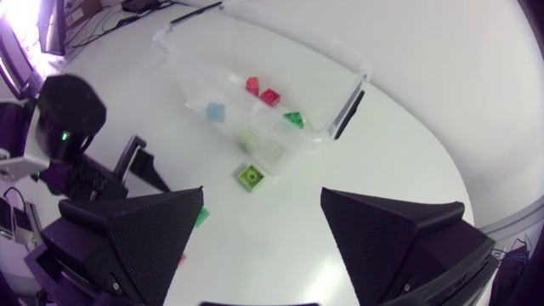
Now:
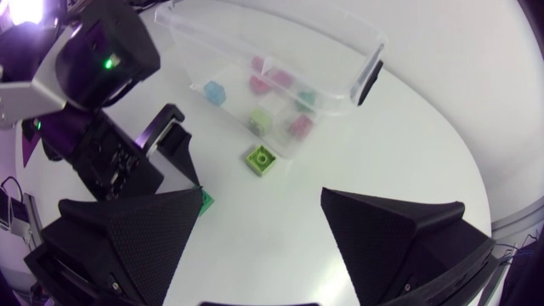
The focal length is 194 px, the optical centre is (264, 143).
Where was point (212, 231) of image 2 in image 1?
[208, 240]
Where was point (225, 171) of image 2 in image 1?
[219, 186]
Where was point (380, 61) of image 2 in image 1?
[361, 92]
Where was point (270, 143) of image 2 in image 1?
[259, 160]
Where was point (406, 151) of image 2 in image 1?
[388, 166]
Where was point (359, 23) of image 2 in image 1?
[345, 51]
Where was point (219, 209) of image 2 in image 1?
[214, 220]
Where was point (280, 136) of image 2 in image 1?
[268, 154]
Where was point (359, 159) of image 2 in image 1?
[341, 174]
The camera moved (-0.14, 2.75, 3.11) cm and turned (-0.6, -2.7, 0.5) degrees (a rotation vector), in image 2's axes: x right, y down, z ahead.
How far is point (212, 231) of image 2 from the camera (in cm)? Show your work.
In image 1: (208, 240)
Lens distortion: too large to triangulate
Depth ≈ 23.8 cm
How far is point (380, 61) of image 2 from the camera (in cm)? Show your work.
In image 1: (361, 92)
Lens distortion: too large to triangulate
Depth ≈ 19.0 cm
